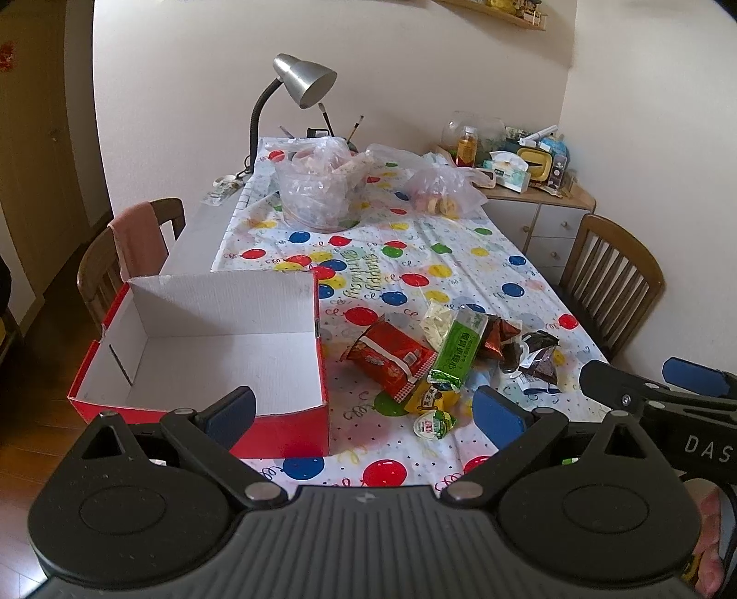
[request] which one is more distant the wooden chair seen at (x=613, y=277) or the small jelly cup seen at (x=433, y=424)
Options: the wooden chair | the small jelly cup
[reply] the wooden chair
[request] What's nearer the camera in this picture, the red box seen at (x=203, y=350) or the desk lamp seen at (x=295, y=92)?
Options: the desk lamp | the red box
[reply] the red box
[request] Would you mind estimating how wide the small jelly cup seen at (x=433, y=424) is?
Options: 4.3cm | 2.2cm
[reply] 4.3cm
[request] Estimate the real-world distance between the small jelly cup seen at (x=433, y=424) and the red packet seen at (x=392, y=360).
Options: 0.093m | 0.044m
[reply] 0.093m
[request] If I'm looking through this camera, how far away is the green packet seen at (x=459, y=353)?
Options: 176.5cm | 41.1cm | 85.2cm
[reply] 41.1cm
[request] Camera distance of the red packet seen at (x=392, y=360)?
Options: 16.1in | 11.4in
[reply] 16.1in
